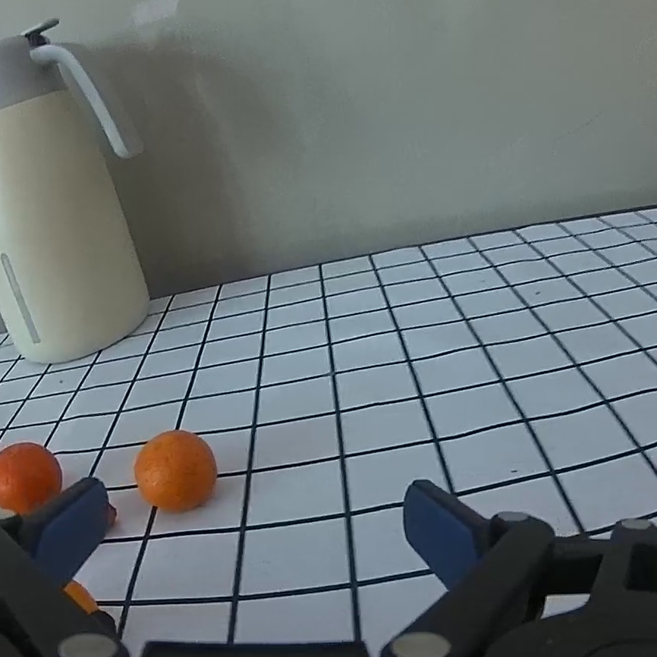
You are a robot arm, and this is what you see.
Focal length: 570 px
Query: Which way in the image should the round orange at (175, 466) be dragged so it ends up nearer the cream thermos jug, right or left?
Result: left
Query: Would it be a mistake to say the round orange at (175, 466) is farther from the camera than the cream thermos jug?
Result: yes
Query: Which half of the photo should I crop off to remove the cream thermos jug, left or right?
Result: left
